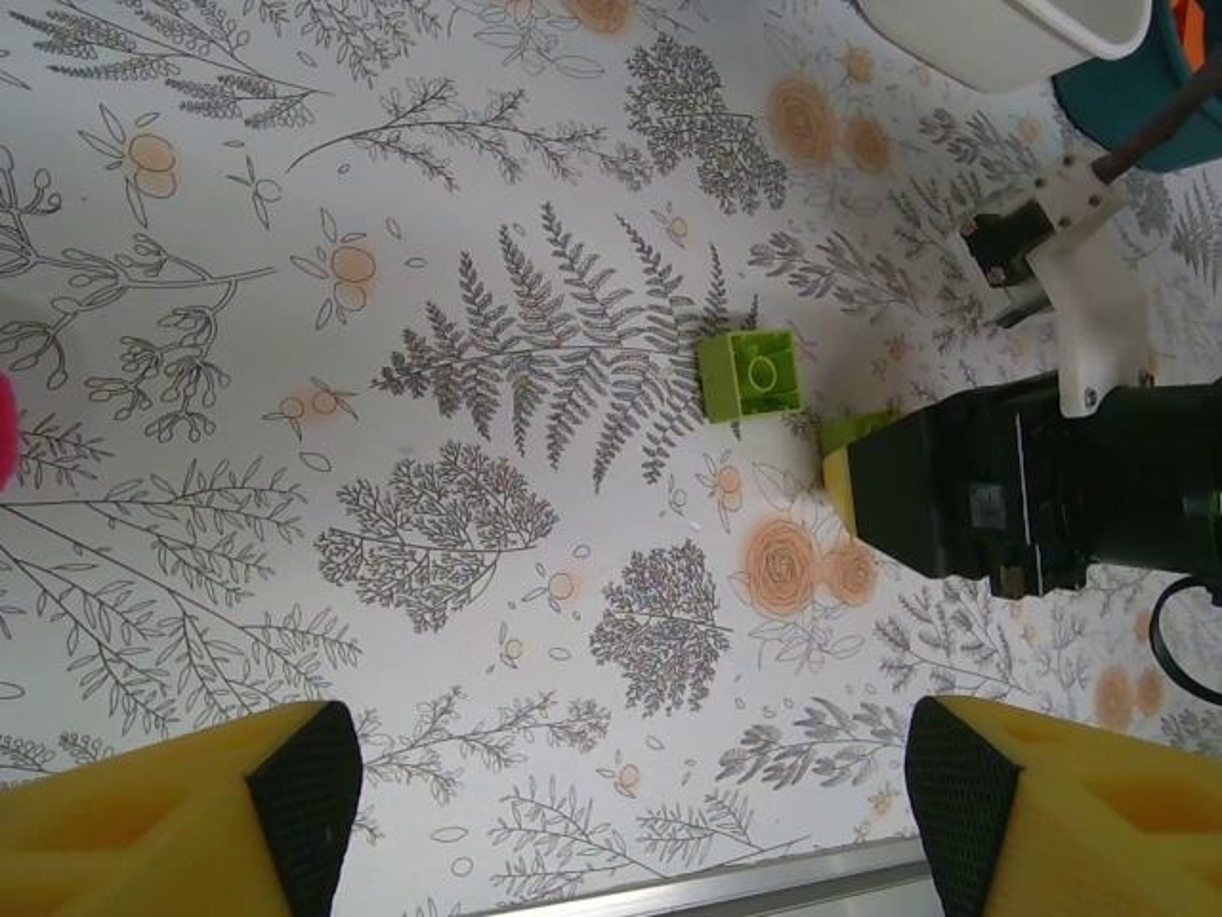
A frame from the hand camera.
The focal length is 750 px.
> If only the left half of the picture were blacked out, would the dark teal container located at (1110, 96) be mostly blacked out too?
no
> Where, right or left, would the dark teal container located at (1110, 96) be in a top-bottom flipped copy of the picture?
right
